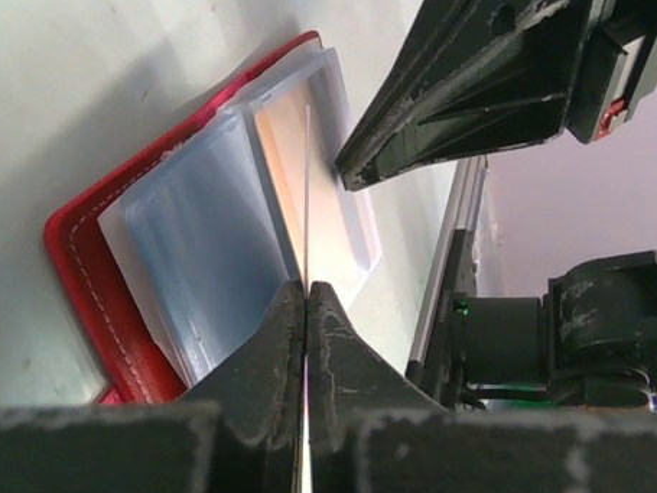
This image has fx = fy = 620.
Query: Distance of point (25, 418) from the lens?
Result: 0.033 meters.
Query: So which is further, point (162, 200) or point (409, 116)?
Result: Point (409, 116).
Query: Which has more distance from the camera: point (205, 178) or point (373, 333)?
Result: Point (373, 333).
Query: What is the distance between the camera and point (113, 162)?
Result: 0.143 meters.
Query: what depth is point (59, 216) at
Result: 0.125 meters.
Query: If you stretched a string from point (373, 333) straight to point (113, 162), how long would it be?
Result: 0.198 meters.
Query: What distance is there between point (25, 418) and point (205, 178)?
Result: 0.134 meters.
